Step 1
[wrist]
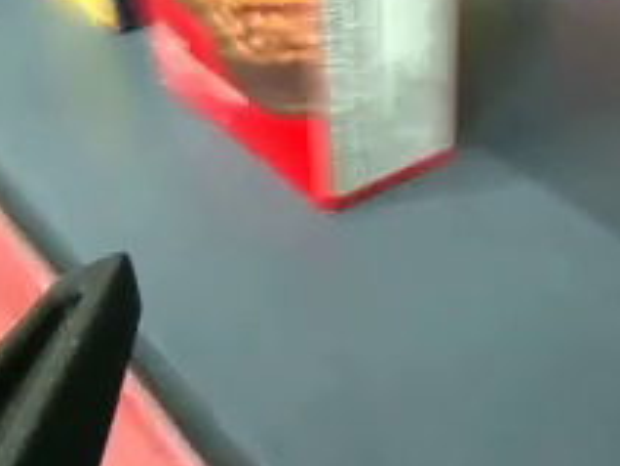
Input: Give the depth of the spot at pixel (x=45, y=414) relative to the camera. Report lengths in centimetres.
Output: 9.7 cm
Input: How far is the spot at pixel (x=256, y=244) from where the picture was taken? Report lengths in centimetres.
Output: 27.3 cm
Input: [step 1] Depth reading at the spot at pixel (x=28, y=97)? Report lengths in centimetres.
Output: 33.9 cm
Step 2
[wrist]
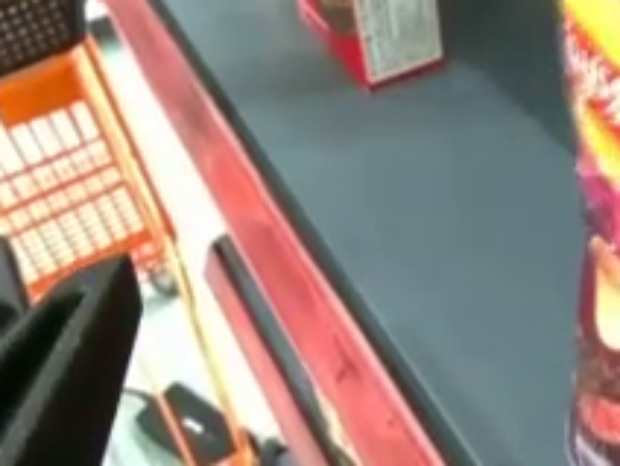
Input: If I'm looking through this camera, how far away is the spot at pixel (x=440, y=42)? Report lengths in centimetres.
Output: 50.3 cm
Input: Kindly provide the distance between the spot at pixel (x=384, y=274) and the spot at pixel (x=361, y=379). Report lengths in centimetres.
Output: 4.7 cm
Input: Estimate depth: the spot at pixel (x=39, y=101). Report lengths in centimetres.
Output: 89.0 cm
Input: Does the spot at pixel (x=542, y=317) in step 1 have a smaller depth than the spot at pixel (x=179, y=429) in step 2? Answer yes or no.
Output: yes
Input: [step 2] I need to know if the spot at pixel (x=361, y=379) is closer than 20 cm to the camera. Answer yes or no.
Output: no
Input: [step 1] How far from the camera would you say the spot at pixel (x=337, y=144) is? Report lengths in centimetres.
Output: 25.6 cm
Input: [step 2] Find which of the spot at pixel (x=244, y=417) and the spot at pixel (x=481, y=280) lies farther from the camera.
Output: the spot at pixel (x=244, y=417)
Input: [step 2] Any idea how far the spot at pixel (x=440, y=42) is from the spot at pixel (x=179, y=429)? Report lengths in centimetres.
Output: 98.6 cm
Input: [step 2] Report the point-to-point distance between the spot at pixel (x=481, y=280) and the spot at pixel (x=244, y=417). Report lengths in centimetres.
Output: 99.0 cm
